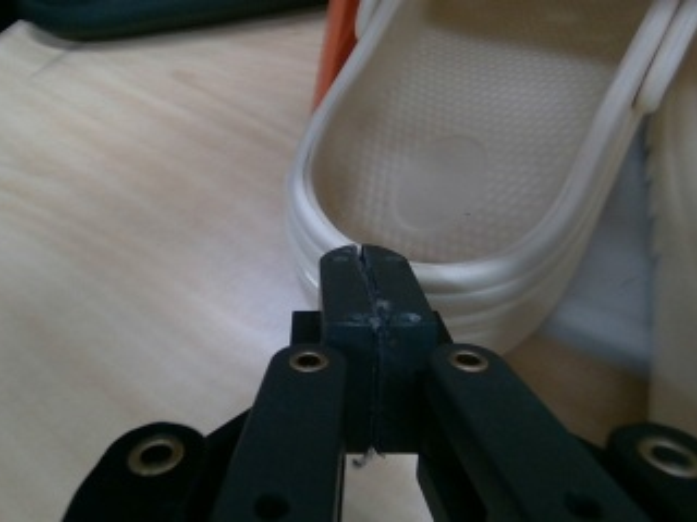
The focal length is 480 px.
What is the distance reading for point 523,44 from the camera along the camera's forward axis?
0.166m

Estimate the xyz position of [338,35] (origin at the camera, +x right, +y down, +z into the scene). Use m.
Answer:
(-0.004, -0.082, 0.172)

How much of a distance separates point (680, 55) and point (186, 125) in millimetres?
203

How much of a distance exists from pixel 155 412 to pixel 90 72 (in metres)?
0.223

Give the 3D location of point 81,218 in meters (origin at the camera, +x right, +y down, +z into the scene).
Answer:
(-0.125, -0.020, 0.214)

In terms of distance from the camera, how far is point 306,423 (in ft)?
0.194

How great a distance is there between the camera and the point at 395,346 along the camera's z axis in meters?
0.078

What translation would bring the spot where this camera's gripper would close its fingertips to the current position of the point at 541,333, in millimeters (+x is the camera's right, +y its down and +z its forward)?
(60, 17, 44)

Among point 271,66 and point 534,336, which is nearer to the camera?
point 534,336

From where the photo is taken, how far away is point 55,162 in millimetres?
238

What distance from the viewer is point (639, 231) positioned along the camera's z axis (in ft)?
0.533

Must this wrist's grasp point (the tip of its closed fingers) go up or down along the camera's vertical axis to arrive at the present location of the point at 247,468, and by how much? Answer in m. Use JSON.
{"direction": "down", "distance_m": 0.016}

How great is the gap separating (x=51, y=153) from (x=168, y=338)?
14.3 cm

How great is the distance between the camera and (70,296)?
0.191 meters

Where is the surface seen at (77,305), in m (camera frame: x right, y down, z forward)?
(-0.112, 0.018, 0.189)

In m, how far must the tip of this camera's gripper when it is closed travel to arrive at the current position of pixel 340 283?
0.023

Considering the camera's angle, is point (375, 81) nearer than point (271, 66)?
Yes

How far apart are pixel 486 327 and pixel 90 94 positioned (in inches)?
10.19

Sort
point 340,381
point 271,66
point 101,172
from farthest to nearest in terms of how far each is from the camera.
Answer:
point 271,66
point 101,172
point 340,381

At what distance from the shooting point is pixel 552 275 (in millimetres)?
116

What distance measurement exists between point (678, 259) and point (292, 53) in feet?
0.671

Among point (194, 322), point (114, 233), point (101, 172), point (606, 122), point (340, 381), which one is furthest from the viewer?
point (101, 172)

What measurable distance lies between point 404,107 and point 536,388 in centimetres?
10.0

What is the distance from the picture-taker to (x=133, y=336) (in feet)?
0.583

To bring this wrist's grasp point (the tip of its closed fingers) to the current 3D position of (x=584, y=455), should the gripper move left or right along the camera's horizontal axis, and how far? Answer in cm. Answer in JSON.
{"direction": "right", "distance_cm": 2.5}

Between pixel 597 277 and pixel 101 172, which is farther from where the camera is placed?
pixel 101 172

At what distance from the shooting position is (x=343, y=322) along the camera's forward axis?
78 mm
